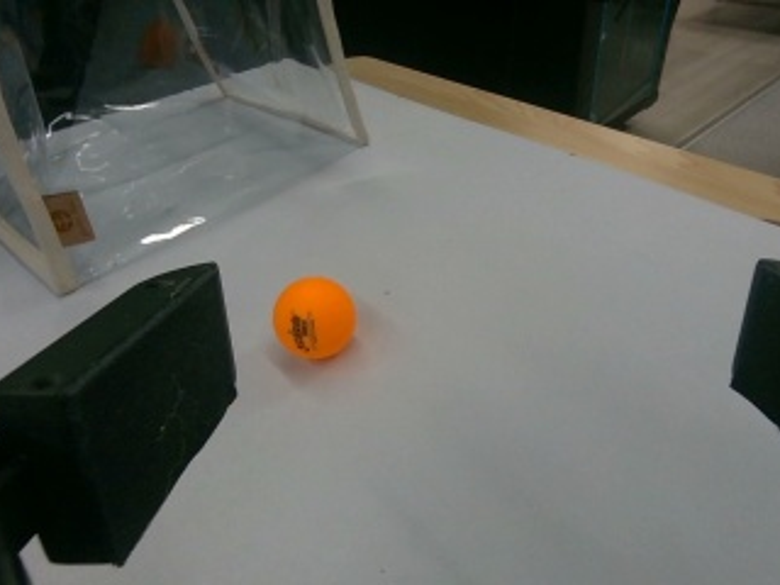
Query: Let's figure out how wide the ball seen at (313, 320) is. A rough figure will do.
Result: The span of the ball seen at (313, 320) from edge to edge is 4 centimeters.
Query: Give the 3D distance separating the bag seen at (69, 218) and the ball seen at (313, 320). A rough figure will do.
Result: Measured in 3D, the distance from the bag seen at (69, 218) to the ball seen at (313, 320) is 18 centimeters.
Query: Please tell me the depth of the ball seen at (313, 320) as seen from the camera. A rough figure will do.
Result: The distance between the lens and the ball seen at (313, 320) is 24 centimeters.
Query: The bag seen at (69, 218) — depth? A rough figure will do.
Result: The distance from the camera to the bag seen at (69, 218) is 30 centimeters.
